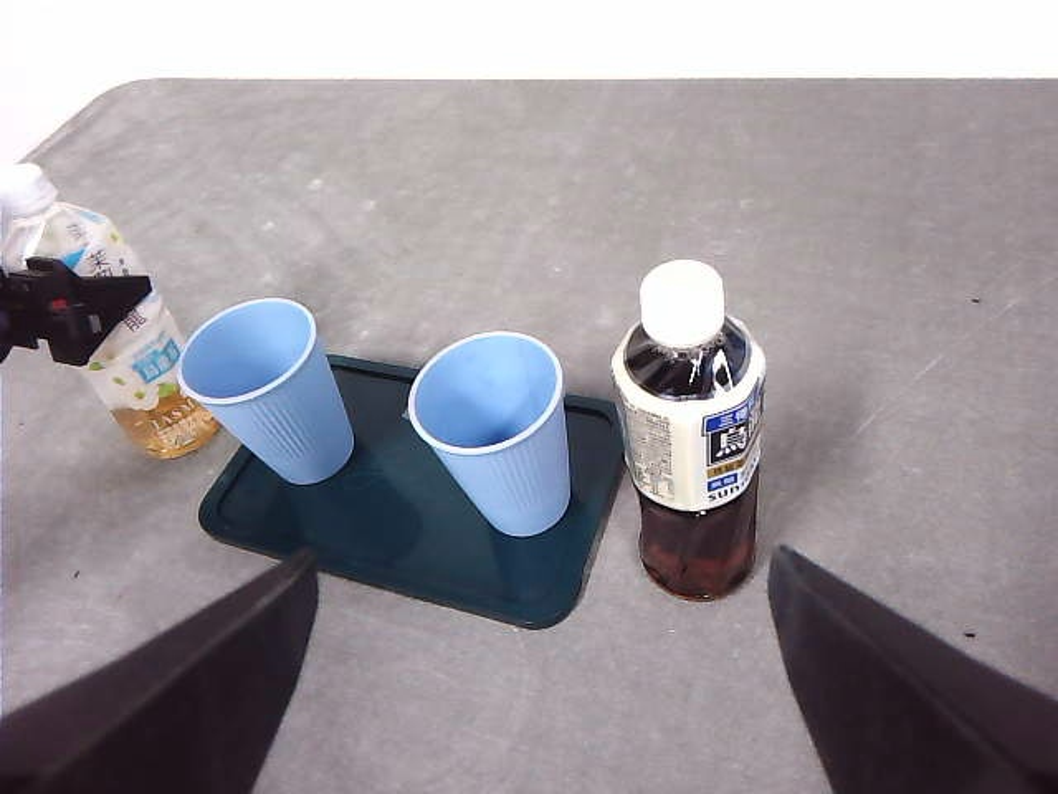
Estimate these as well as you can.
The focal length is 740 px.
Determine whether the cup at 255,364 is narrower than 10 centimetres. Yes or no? yes
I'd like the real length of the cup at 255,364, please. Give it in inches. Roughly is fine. Approximately 5 inches.
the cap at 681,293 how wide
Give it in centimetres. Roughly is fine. Just about 3 centimetres.
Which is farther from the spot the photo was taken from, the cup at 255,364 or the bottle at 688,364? That would be the cup.
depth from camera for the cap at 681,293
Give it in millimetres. 273 millimetres.
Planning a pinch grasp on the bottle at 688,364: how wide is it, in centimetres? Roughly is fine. The bottle at 688,364: about 6 centimetres.
